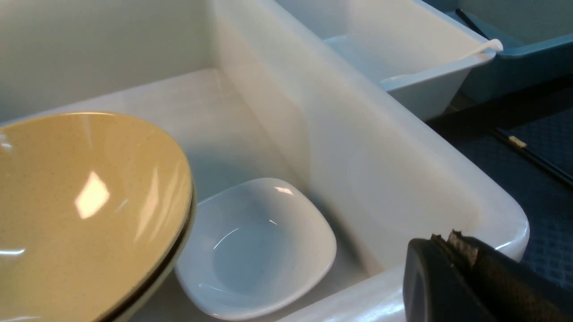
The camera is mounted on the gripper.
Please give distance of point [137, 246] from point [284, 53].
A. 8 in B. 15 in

A

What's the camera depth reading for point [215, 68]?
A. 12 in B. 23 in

B

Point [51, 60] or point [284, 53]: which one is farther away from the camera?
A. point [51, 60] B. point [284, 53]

A

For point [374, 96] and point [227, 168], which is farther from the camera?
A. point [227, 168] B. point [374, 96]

A

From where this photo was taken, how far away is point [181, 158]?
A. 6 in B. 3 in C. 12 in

C

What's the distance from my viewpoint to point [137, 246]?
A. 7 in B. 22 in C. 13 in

C

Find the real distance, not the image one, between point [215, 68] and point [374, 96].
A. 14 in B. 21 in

A

